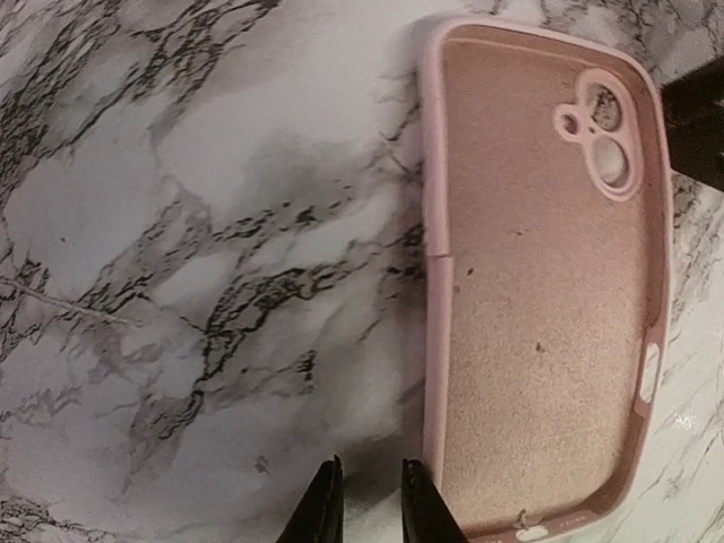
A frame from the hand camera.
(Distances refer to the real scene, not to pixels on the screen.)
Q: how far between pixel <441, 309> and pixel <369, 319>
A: 1.8 cm.
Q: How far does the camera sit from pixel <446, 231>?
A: 8.9 cm.
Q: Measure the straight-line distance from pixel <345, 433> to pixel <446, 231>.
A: 5.8 cm.
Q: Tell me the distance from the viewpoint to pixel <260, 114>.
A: 8.5 cm.
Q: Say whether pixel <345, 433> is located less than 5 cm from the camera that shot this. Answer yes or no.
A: No.
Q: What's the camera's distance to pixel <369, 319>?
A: 9.3 cm.
